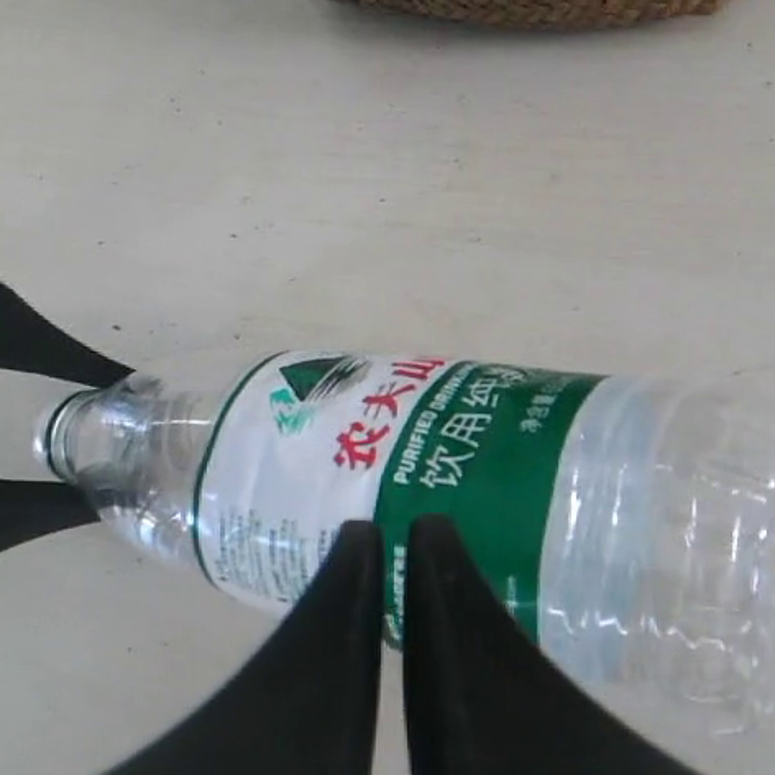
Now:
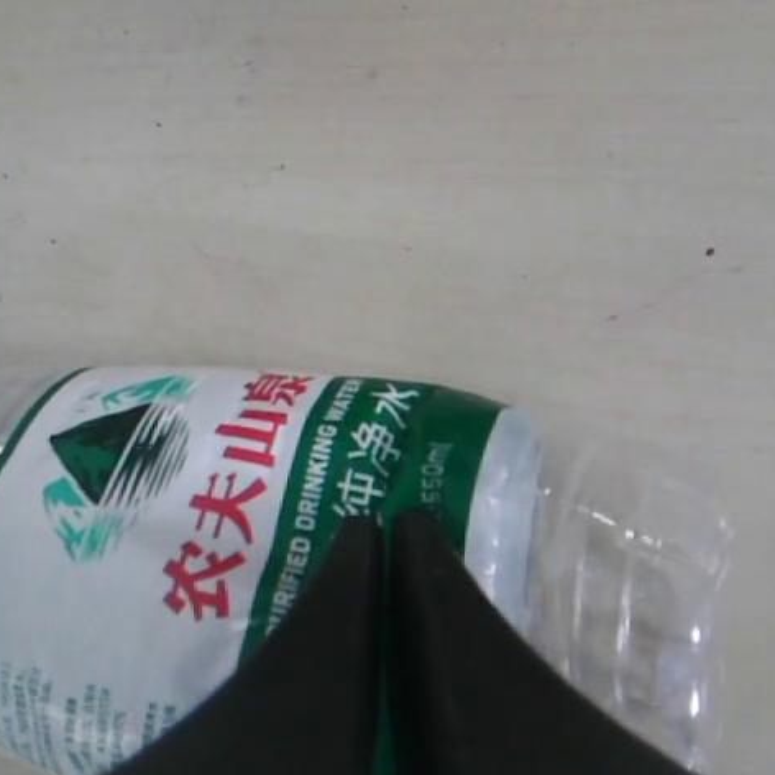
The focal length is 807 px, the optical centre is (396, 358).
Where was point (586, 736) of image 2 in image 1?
on the gripper
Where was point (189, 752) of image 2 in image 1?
on the gripper
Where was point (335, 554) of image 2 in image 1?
on the gripper
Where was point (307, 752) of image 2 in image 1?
on the gripper
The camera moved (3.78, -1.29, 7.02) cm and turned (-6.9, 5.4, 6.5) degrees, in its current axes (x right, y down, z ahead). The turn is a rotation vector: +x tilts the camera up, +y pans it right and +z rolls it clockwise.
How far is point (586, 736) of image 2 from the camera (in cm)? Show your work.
Match in image 1: it moves with the camera, so can't triangulate
Depth ≈ 6.6 cm
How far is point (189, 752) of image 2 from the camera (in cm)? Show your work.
Match in image 1: it moves with the camera, so can't triangulate
Depth ≈ 6.2 cm
